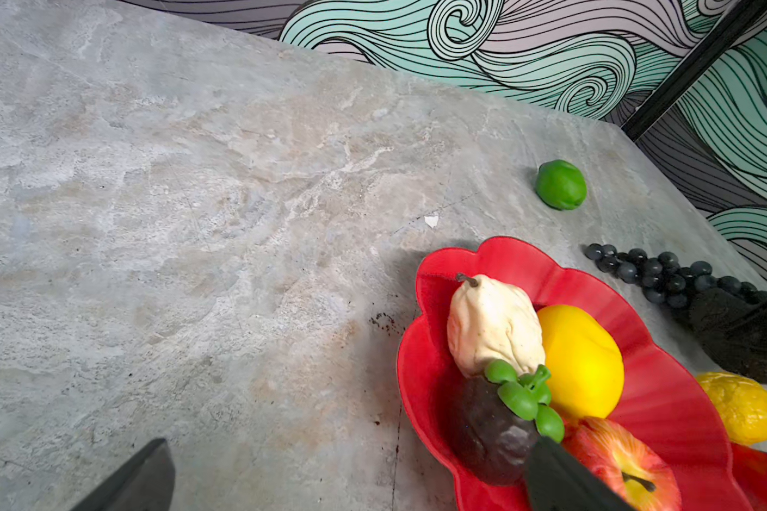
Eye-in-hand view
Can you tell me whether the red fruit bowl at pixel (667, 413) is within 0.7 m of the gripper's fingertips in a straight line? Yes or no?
yes
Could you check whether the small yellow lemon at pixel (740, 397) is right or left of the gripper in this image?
right
